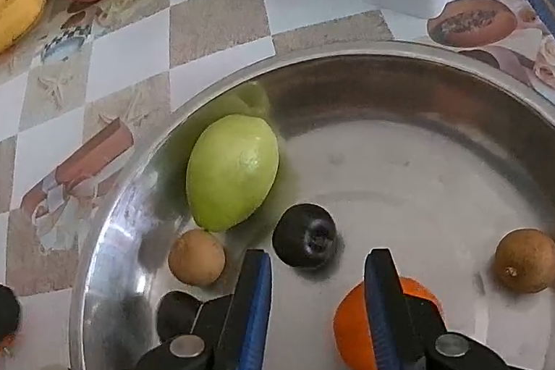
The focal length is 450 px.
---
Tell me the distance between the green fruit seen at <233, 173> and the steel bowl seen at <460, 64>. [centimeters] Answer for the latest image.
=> I'd say 10.7 centimeters.
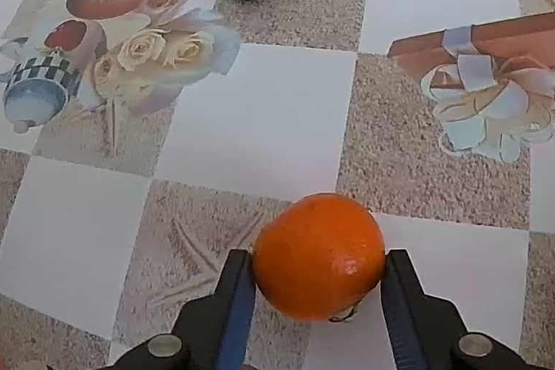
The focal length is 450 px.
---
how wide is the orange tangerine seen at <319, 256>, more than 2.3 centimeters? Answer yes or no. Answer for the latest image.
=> yes
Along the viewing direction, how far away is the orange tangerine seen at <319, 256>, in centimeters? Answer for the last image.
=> Somewhere near 10.4 centimeters.
